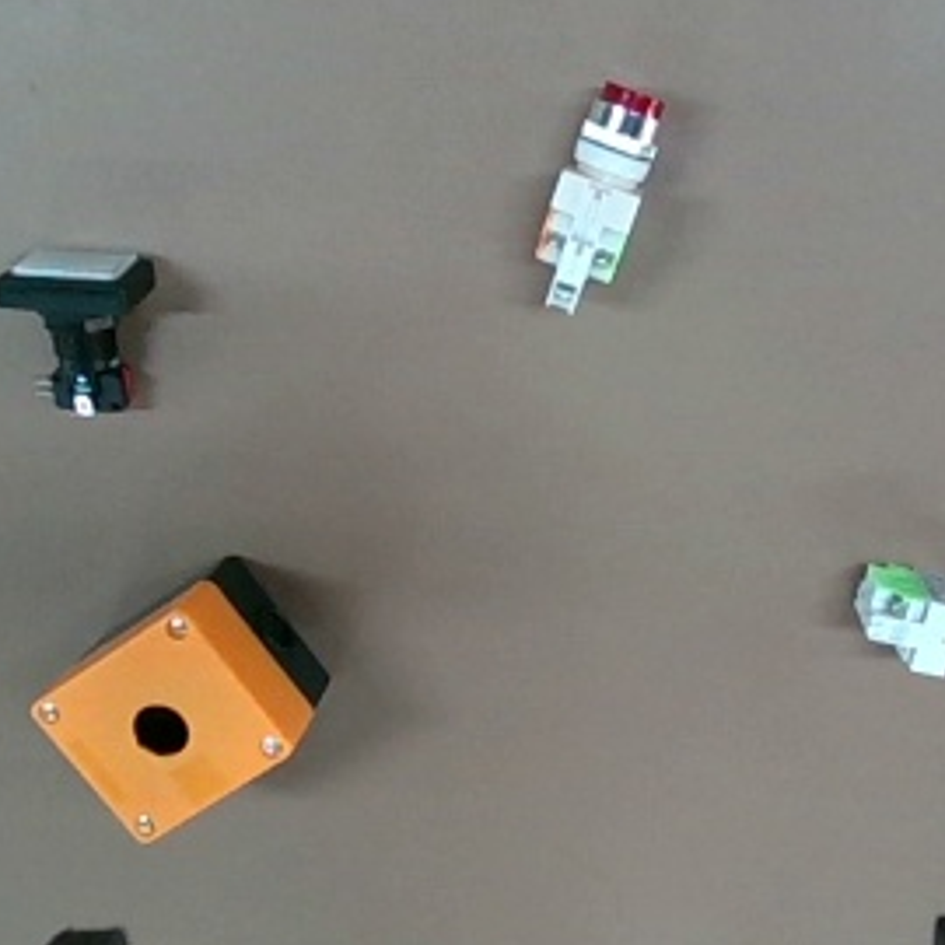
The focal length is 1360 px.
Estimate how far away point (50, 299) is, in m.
0.505
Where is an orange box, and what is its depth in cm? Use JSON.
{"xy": [201, 698], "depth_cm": 51.3}
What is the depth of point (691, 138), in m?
0.511
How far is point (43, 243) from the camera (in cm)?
53.1
